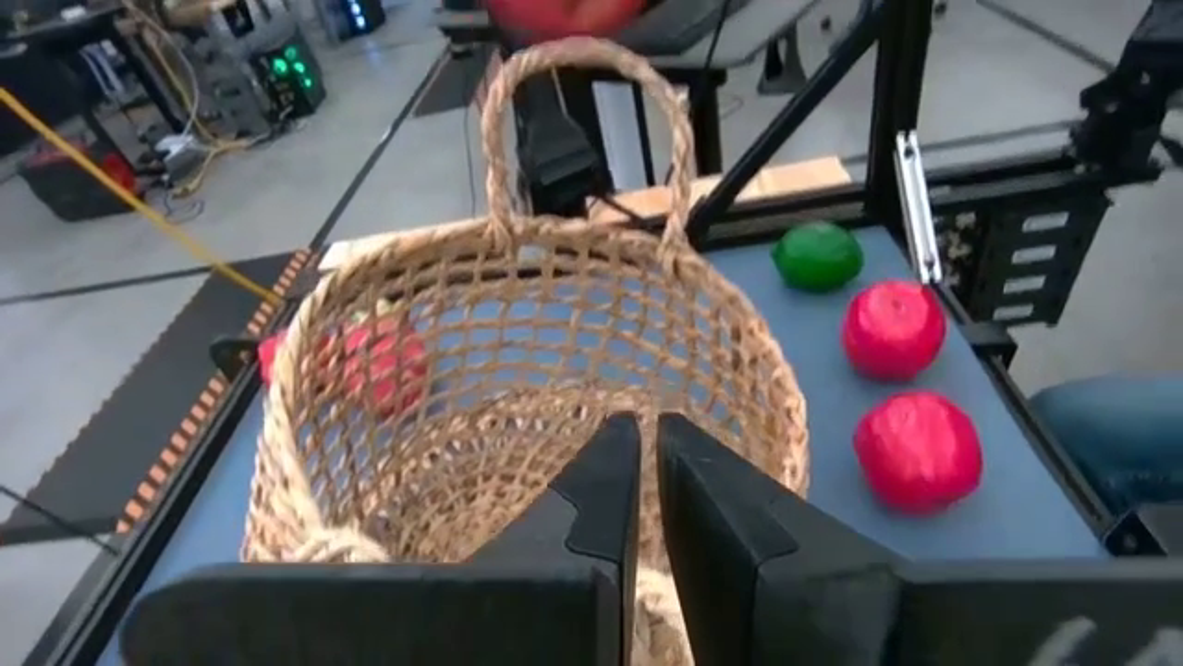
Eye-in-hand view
<question>In image coordinates, must the basket near <573, 320> move up or down to reach the round red apple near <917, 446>?</question>
<answer>Down</answer>
<question>Is the round red apple broader than 20 centimetres? Return a boolean.</question>
<answer>False</answer>
<question>Which way, left or right, should the round red apple be dragged across the image to reach the basket near <573, 320>?</question>
<answer>Left</answer>
